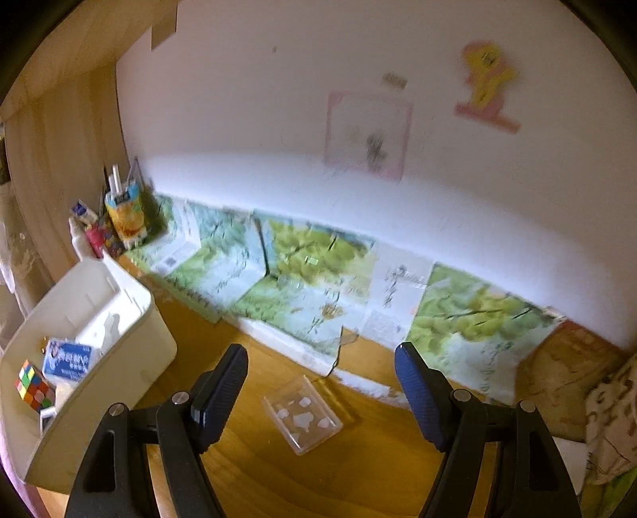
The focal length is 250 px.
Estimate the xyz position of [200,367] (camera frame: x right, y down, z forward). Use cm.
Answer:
(-13.7, 9.5, 23.9)

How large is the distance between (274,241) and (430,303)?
199 millimetres

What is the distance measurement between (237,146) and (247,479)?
339mm

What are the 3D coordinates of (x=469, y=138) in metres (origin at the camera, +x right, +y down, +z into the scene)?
(0.107, -0.104, 0.133)

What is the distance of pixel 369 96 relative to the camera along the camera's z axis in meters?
0.149

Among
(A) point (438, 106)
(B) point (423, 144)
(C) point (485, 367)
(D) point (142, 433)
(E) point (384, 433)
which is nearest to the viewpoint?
(D) point (142, 433)

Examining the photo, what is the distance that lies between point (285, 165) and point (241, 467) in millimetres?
291

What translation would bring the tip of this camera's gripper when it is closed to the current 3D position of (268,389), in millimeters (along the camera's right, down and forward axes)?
(-56, 71, 97)

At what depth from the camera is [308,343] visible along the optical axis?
26.4cm

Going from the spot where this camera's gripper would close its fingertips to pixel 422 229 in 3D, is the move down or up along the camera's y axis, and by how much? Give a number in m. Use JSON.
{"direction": "up", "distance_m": 0.082}

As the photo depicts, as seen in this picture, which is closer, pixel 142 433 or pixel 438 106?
pixel 142 433

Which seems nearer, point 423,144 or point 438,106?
point 438,106

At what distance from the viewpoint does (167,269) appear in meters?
0.363

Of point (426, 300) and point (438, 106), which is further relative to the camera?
point (426, 300)

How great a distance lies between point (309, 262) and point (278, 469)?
22.9cm

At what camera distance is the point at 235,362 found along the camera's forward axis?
9.8 centimetres

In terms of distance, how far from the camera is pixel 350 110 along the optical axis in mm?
164

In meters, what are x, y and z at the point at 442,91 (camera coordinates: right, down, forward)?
(0.085, -0.135, 0.120)

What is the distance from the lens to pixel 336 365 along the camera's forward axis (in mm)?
248

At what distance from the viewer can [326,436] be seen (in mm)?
191

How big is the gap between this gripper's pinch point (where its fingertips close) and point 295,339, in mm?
144

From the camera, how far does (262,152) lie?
0.229m

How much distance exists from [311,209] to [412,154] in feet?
0.387

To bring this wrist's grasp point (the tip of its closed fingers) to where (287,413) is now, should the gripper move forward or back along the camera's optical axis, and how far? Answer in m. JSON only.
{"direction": "forward", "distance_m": 0.077}

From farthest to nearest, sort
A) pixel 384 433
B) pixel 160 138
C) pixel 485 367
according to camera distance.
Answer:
pixel 160 138, pixel 485 367, pixel 384 433

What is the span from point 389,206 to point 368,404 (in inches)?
7.30

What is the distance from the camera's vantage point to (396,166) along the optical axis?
17.8 cm
